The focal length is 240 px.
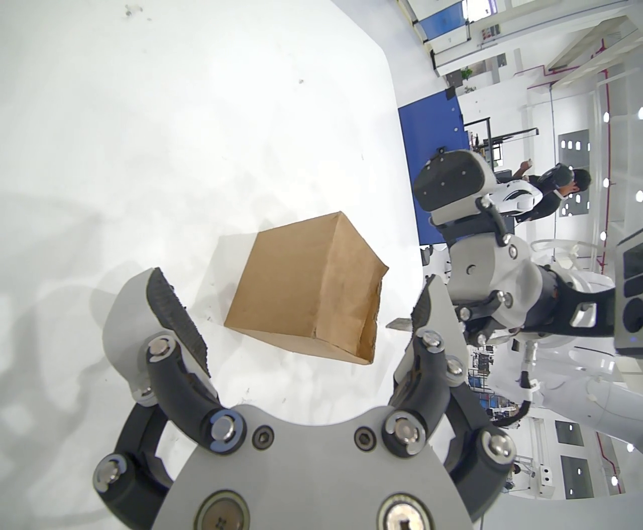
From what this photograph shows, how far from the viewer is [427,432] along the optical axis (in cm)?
6.1

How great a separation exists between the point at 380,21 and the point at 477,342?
12.831ft

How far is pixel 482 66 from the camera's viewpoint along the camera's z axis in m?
4.893

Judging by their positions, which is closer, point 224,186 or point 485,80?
point 224,186

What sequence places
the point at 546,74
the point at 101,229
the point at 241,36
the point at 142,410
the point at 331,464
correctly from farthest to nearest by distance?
the point at 546,74 > the point at 241,36 > the point at 101,229 > the point at 142,410 > the point at 331,464

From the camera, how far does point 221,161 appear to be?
0.172 metres

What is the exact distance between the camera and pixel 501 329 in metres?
0.178

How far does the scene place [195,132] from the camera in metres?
0.156

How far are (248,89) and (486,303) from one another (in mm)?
248

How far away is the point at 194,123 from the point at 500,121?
7.208m

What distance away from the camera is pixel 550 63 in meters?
4.358

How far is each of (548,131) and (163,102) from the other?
731.1 centimetres

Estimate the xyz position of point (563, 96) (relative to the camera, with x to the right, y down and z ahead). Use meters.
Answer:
(5.204, -3.629, 4.389)

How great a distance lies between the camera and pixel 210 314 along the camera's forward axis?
16.1 cm

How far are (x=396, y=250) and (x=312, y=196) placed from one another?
29.8 centimetres

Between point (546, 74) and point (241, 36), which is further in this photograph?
point (546, 74)

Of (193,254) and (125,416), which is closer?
(125,416)

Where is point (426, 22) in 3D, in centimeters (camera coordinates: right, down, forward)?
(196.2, -429.8, 379.9)

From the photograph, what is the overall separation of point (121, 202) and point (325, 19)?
0.382 metres

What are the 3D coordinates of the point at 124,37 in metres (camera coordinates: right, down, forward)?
(-0.106, -0.132, 0.121)

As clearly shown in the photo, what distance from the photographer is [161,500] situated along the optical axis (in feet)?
0.183

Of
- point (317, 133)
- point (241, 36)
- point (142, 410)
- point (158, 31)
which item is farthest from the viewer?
point (317, 133)

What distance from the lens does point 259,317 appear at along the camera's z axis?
149 millimetres
